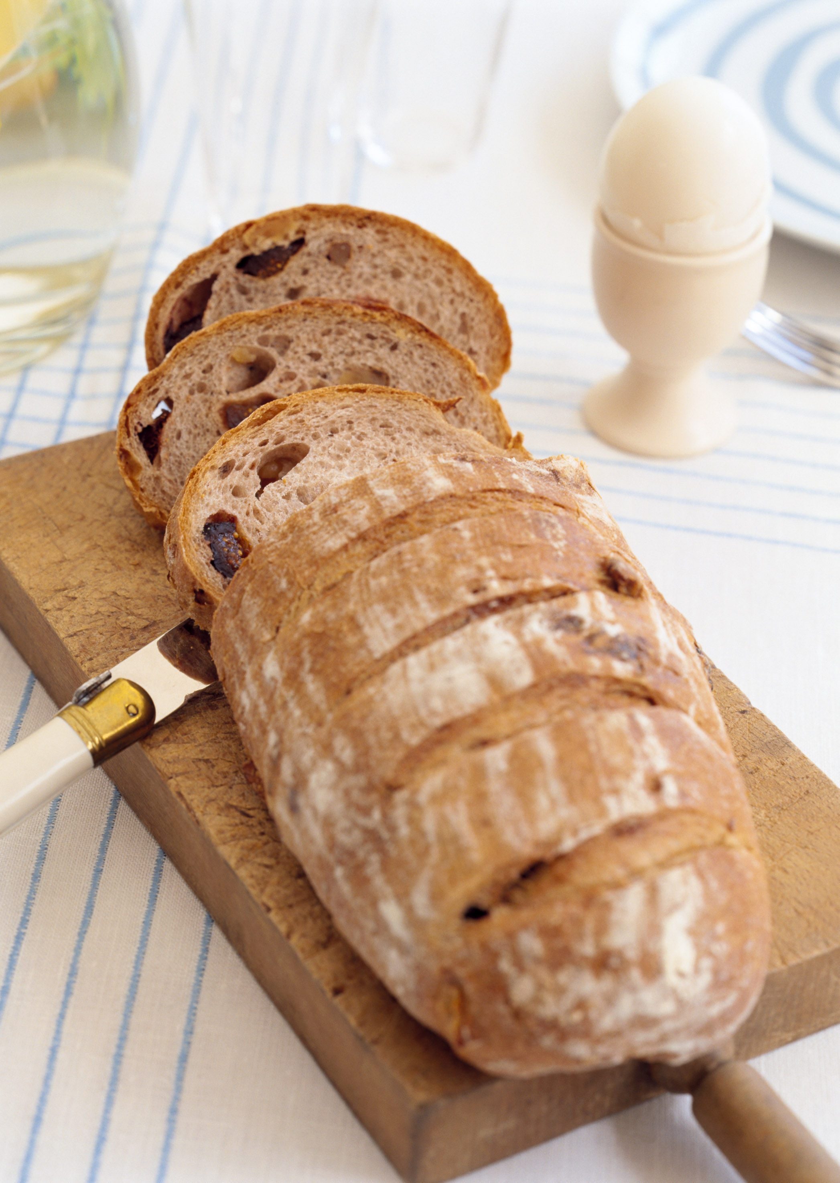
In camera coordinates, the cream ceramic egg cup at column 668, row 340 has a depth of 22 inches.
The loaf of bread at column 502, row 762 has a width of 4 inches.
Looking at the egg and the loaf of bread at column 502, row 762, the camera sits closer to the loaf of bread.
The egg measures 2 inches across.
